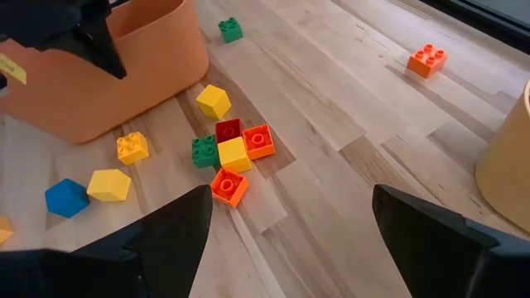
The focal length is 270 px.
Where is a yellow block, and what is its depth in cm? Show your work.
Location: (108, 189)
Edge pixels: (108, 170), (108, 200)
Apparent size = 200 - 170 = 30 px
Physical size ≈ 3.6 cm
Distance from the camera = focal length · physical size / apparent size = 270 · 3.6 / 30 = 32.4 cm
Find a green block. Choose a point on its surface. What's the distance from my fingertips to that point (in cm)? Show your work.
Where the fingertips would meet: at (296, 195), depth ≈ 10.9 cm
Green block: at (228, 26), depth ≈ 44.1 cm
Forward = object depth - fingertip depth = 44.1 - 10.9 = 33.2 cm
Right of the fingertips ≈ -7.9 cm
Down from the fingertips ≈ -22.2 cm
Distance = √(forward² + right² + down²) = √(33.2² + (-7.9)² + (-22.2)²) = 40.7 cm
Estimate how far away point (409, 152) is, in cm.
29.7
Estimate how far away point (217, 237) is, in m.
0.284
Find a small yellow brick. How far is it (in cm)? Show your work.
Location: (212, 98)
Edge pixels: (201, 91), (226, 111)
Apparent size = √((226 - 201)² + (111 - 91)²) = 32 px
Physical size ≈ 4.1 cm
Distance from the camera = focal length · physical size / apparent size = 270 · 4.1 / 32 = 34.6 cm
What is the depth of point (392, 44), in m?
0.385
